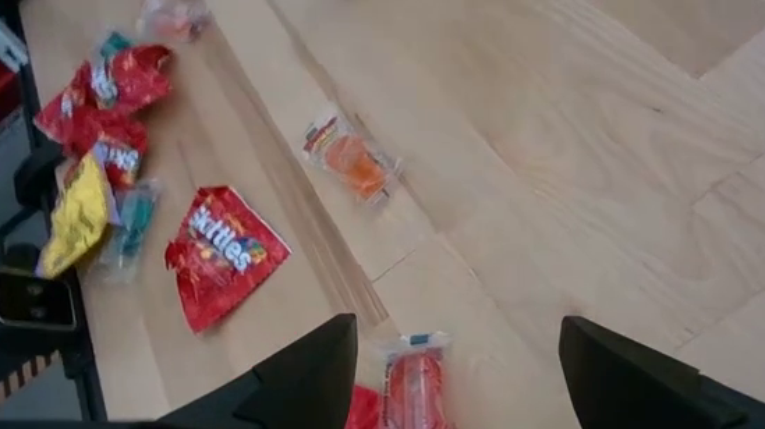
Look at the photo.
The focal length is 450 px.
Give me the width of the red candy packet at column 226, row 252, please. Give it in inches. 2.4 in
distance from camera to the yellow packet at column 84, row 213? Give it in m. 0.303 m
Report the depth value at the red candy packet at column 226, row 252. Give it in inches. 10.4 in
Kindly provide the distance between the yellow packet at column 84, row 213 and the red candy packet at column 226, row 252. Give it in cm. 12.2 cm
